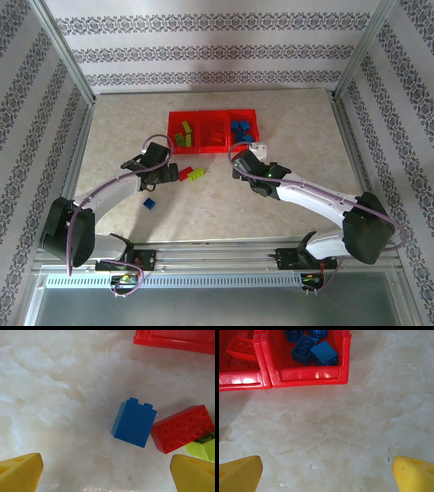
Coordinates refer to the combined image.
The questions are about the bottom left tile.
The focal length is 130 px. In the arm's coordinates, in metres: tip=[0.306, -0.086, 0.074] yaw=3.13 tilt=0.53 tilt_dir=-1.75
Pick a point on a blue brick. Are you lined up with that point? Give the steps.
Blue brick: pixel (134, 422)
Spot straight below the gripper: (100, 444)
Gap right in the picture ≈ 0.030 m
Gap up in the picture ≈ 0.026 m
Picture right, in the arm's axes = (cos(yaw), sin(yaw)) = (cos(3.13), sin(3.13)) = (-1.000, 0.012)
Picture up, in the arm's axes = (-sin(yaw), cos(yaw)) = (-0.012, -1.000)
Move = gap right × picture right + gap up × picture up = 0.030 × (-1.000, 0.012) + 0.026 × (-0.012, -1.000) = (-0.030, -0.026) m
New position = tip + move = (0.306, -0.086) + (-0.030, -0.026) = (0.276, -0.112) m
Length of the move = √((-0.030)² + (-0.026)²) = 0.040 m
Lined up (within 0.02 m)? 0.040 ≥ 0.02, so no
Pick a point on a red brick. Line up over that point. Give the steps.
Red brick: pixel (183, 428)
Spot straight below the gripper: (100, 444)
Gap right in the picture ≈ 0.087 m
Gap up in the picture ≈ 0.022 m
Picture right, in the arm's axes = (cos(yaw), sin(yaw)) = (cos(3.13), sin(3.13)) = (-1.000, 0.012)
Picture up, in the arm's axes = (-sin(yaw), cos(yaw)) = (-0.012, -1.000)
Move = gap right × picture right + gap up × picture up = 0.087 × (-1.000, 0.012) + 0.022 × (-0.012, -1.000) = (-0.087, -0.021) m
New position = tip + move = (0.306, -0.086) + (-0.087, -0.021) = (0.219, -0.107) m
Length of the move = √((-0.087)² + (-0.021)²) = 0.089 m
Lined up already (within 0.02 m)? 0.089 ≥ 0.02, so no
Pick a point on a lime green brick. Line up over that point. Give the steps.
Lime green brick: pixel (201, 449)
Spot straight below the gripper: (100, 444)
Gap right in the picture ≈ 0.103 m
Gap up in the picture ≈ -0.001 m
Picture right, in the arm's axes = (cos(yaw), sin(yaw)) = (cos(3.13), sin(3.13)) = (-1.000, 0.012)
Picture up, in the arm's axes = (-sin(yaw), cos(yaw)) = (-0.012, -1.000)
Move = gap right × picture right + gap up × picture up = 0.103 × (-1.000, 0.012) + (-0.001) × (-0.012, -1.000) = (-0.103, 0.002) m
New position = tip + move = (0.306, -0.086) + (-0.103, 0.002) = (0.203, -0.084) m
Length of the move = √((-0.103)² + 0.002²) = 0.103 m
Lined up already (within 0.02 m)? 0.103 ≥ 0.02, so no
